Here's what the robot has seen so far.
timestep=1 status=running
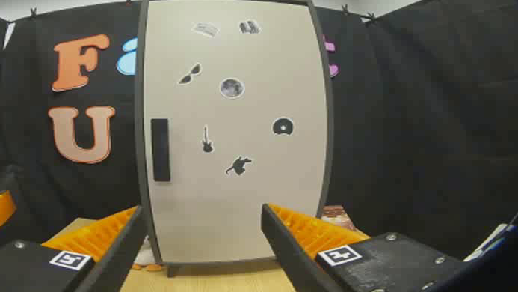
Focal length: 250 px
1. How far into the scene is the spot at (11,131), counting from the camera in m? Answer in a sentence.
Its depth is about 0.635m.
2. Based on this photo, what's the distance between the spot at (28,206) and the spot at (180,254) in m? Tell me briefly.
0.925m
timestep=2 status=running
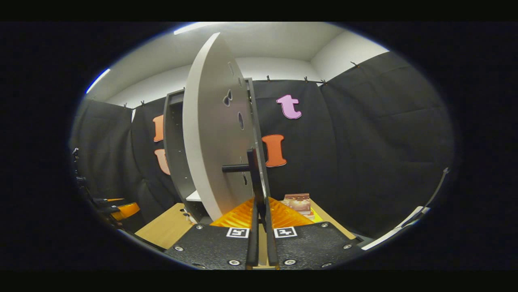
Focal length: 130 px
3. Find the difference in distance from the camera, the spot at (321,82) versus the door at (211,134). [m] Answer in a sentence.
The spot at (321,82) is 0.858m farther back.
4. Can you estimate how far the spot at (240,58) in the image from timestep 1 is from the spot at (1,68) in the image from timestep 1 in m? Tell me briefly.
approx 1.193m
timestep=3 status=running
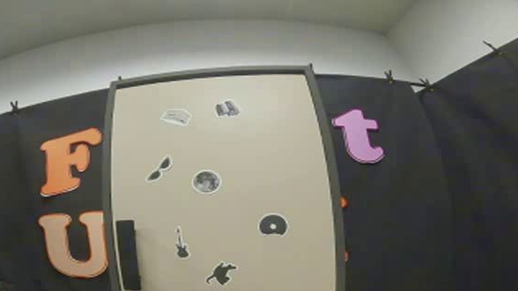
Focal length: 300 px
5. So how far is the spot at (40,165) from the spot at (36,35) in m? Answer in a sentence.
The distance is about 1.225m.
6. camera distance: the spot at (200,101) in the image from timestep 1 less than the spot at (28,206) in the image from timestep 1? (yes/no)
Yes
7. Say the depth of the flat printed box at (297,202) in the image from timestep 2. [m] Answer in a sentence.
Its depth is about 0.672m.
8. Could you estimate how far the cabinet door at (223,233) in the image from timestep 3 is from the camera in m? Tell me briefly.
Depth: 0.496m.
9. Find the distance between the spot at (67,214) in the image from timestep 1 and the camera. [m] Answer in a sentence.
It's 0.838m away.
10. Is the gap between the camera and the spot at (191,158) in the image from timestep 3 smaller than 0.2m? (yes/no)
No
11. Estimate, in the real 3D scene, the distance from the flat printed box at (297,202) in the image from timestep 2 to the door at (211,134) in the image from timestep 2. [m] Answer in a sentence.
That's roughly 0.726m.
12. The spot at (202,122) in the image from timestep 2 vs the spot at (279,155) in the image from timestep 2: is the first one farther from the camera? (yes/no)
No
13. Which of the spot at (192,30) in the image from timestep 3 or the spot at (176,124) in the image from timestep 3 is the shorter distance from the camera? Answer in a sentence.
The closer one is the spot at (176,124) in the image from timestep 3.
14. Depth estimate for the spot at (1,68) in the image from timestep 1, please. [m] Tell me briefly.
Looks like 0.562m.
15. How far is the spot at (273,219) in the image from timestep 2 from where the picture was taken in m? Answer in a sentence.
I'd say 0.084m.
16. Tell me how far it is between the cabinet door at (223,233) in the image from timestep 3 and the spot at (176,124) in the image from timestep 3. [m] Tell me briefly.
Somewhere around 0.257m.
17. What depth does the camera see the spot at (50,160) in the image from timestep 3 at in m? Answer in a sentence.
It's about 1.057m away.
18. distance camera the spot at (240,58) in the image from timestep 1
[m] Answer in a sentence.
It's about 0.407m away.
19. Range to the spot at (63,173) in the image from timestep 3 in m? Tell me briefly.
1.048m from the camera.
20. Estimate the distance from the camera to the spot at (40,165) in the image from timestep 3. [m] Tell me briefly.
Roughly 1.041m.
